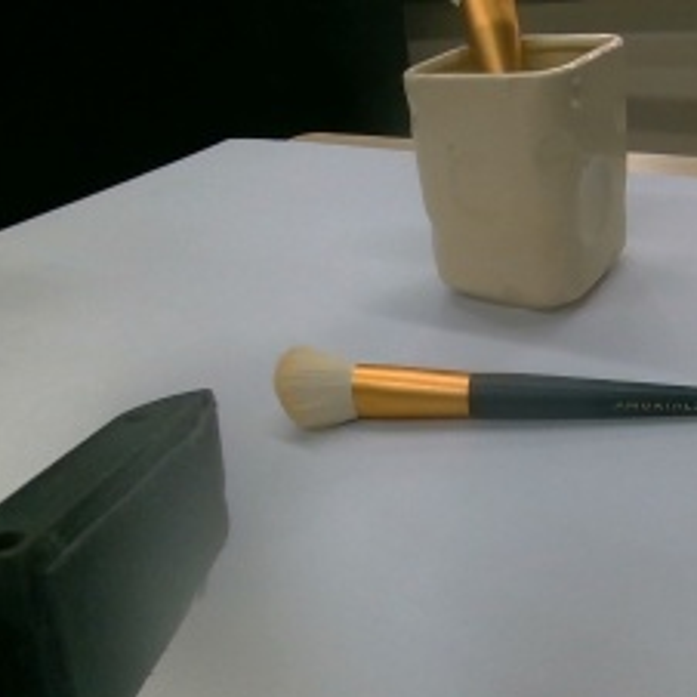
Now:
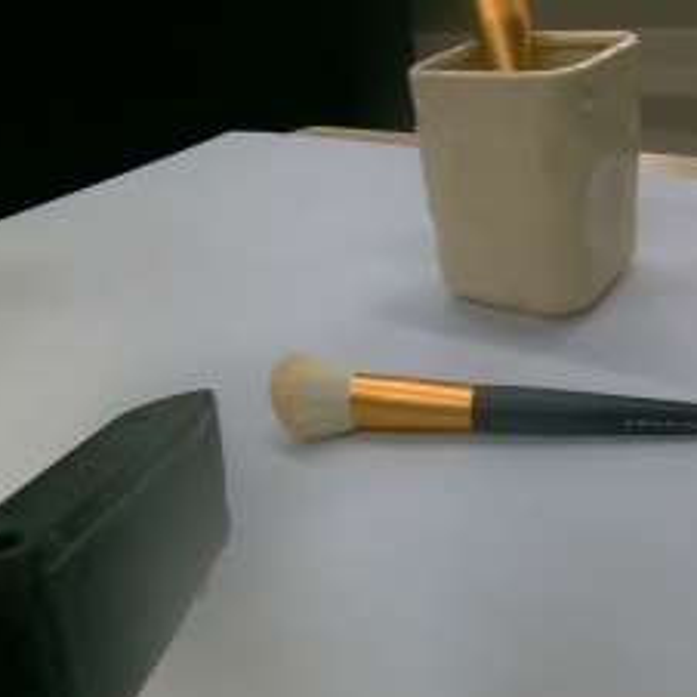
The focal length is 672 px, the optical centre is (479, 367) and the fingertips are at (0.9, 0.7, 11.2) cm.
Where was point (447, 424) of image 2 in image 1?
[445, 411]
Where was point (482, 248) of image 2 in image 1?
[477, 244]
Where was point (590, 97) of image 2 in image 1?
[577, 96]
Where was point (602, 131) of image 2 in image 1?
[590, 129]
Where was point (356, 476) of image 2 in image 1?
[358, 463]
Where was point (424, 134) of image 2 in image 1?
[418, 135]
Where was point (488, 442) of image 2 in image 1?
[485, 427]
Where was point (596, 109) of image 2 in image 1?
[583, 108]
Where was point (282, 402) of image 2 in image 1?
[286, 392]
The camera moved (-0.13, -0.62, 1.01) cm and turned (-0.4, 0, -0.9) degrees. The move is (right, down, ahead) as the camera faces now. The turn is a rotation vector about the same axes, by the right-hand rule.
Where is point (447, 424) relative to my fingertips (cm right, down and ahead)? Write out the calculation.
Same point in image 1: (445, 411)
Lens distortion: small, but the point shifts too little to triangulate reliably
Estimated depth ≈ 24.7 cm
Right of the camera = (x - centre x) * depth / focal length = (447 - 479) * 24.7 / 672 = -1.2 cm
Down from the camera = (y - centre y) * depth / focal length = (424 - 367) * 24.7 / 672 = 2.1 cm
Offset = (right, down, depth) - fingertips = (-1.2, 2.1, 24.7) - (0.9, 0.7, 11.2) = (-2.1, 1.4, 13.5) cm
Between the fingers? no
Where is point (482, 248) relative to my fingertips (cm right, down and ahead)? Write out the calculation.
Same point in image 1: (477, 244)
Lens distortion: small
With the camera's turn undone = (477, 244) rotated by (0.4, 0, 0.9) degrees = (479, 239)
Shift in y = 239 - 248 = -9 px, too small to triangulate
Estimated depth ≈ 30.0 cm
Right of the camera = (x - centre x) * depth / focal length = (482 - 479) * 30.0 / 672 = 0.1 cm
Down from the camera = (y - centre y) * depth / focal length = (248 - 367) * 30.0 / 672 = -5.3 cm
Offset = (right, down, depth) - fingertips = (0.1, -5.3, 30.0) - (0.9, 0.7, 11.2) = (-0.8, -6.0, 18.8) cm
Between the fingers? no
